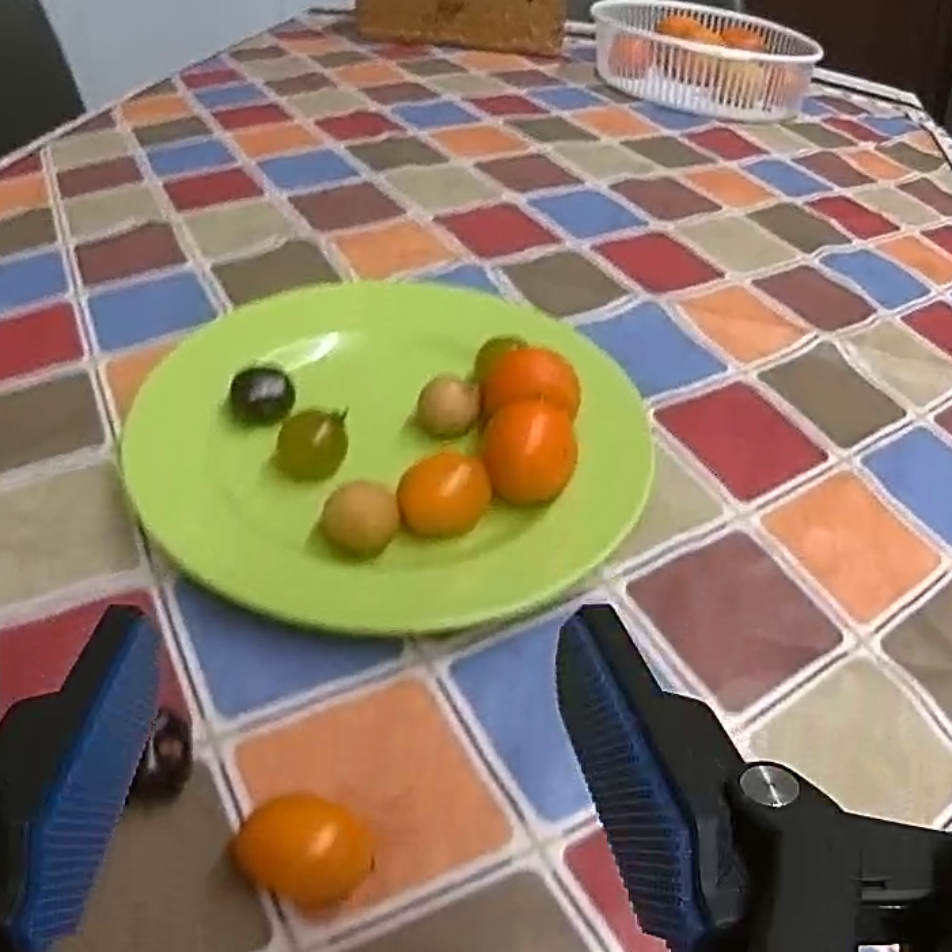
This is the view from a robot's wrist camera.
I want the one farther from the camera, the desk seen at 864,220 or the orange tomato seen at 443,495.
Probably the desk.
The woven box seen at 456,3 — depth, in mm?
914 millimetres, roughly.
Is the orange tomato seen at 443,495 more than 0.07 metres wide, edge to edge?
nope
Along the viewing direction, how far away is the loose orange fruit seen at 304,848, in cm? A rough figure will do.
Roughly 19 centimetres from the viewpoint.
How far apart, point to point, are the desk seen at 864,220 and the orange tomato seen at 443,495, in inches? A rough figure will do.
Estimated: 19 inches.
